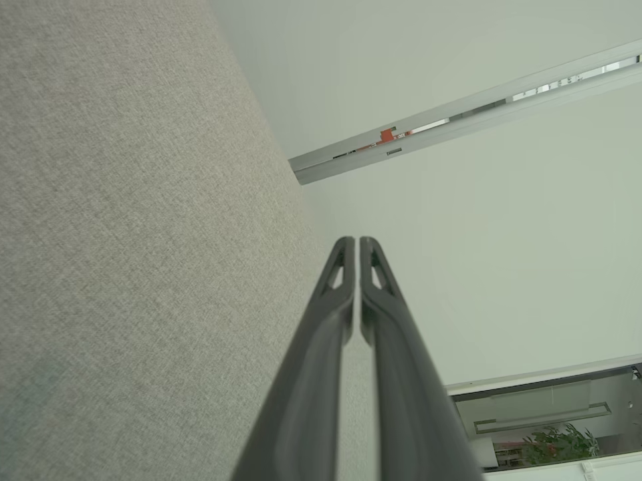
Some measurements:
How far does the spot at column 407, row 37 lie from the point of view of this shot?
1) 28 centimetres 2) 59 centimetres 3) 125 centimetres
2) 59 centimetres
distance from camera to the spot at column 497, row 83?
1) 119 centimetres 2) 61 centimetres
2) 61 centimetres
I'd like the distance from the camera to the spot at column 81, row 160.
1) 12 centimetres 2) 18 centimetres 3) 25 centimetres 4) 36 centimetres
2) 18 centimetres
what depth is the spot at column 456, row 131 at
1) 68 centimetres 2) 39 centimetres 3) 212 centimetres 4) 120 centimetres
1) 68 centimetres
